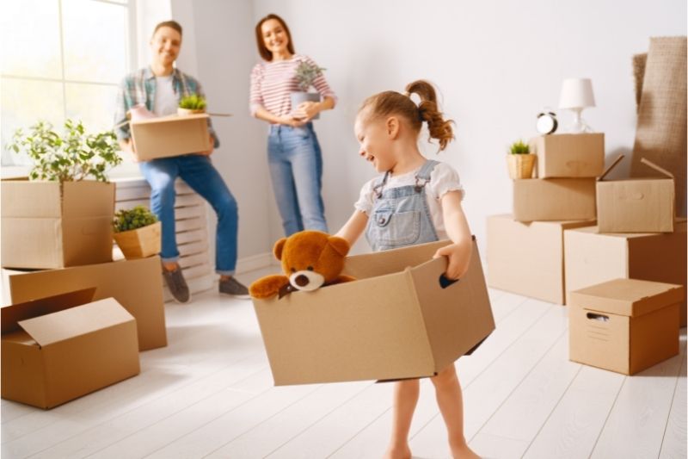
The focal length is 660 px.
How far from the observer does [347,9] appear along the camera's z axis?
4.23 meters

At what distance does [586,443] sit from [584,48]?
2.31 meters

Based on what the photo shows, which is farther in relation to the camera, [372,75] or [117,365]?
[372,75]

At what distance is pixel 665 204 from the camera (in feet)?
8.95

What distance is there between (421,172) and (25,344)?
1.39 metres

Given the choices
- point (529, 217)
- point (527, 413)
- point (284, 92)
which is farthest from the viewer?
point (284, 92)

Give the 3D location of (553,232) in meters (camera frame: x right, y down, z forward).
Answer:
(0.99, 0.01, 3.11)

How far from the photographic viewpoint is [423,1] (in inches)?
153

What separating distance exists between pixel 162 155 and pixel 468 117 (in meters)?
1.75

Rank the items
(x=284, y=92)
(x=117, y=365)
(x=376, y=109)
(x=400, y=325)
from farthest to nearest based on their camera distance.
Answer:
(x=284, y=92) → (x=117, y=365) → (x=376, y=109) → (x=400, y=325)

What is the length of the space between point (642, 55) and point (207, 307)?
2.49 meters

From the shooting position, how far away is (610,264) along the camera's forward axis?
111 inches

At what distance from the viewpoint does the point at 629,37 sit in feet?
10.6

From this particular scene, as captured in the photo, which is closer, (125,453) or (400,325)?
(400,325)

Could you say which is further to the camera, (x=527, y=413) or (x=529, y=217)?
(x=529, y=217)

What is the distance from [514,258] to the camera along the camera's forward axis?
3.35m

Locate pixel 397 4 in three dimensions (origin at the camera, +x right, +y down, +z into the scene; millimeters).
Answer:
(328, -1368, 4012)

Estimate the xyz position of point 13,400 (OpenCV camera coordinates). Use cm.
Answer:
(-109, 56, 217)

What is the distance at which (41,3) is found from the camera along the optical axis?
11.2 ft

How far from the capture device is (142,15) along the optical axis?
12.8ft

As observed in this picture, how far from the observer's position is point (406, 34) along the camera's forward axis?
3.99 metres

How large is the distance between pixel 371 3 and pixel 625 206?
212 centimetres

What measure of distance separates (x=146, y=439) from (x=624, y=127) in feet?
8.84
